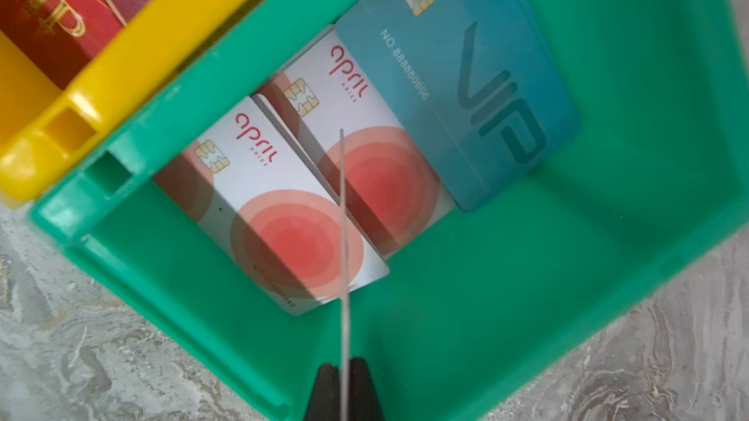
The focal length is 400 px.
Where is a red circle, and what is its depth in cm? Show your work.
Location: (286, 227)
Edge pixels: (231, 245), (339, 242)
Size in the image = sqrt((339 - 231)**2 + (245 - 242)**2) = 108 px
True size ~ 4.4 cm
Distance from the camera = focal length * true size / size in the image = 400 * 4.4 / 108 = 16.3 cm
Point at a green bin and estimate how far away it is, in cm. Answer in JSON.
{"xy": [520, 274], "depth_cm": 13.0}
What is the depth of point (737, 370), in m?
0.259
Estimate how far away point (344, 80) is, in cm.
14.4
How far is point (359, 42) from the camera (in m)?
0.130
